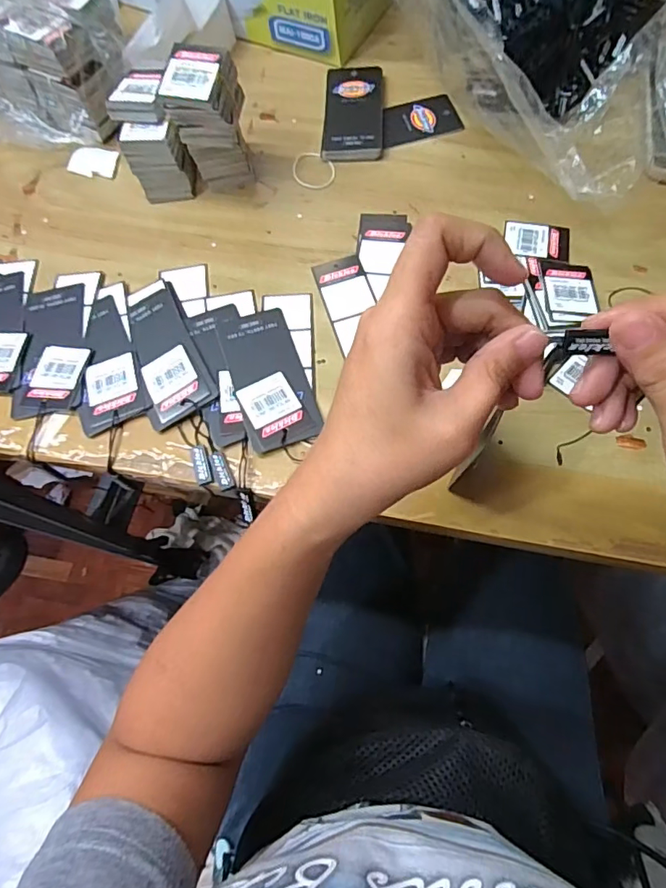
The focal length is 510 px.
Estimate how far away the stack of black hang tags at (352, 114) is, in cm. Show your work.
Edge pixels: (353, 67), (350, 162)
True size ≈ 8.3 cm
Apparent size = √((353 − 350)² + (162 − 67)²) = 95 px
Distance = focal length × true size ÷ apparent size = 510 × 8.3 ÷ 95 = 44.6 cm
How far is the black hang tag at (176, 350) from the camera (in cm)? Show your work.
Edge pixels: (137, 301), (188, 417)
True size ≈ 9.1 cm
Apparent size = √((188 − 137)² + (417 − 301)²) = 127 px
Distance = focal length × true size ÷ apparent size = 510 × 9.1 ÷ 127 = 36.5 cm
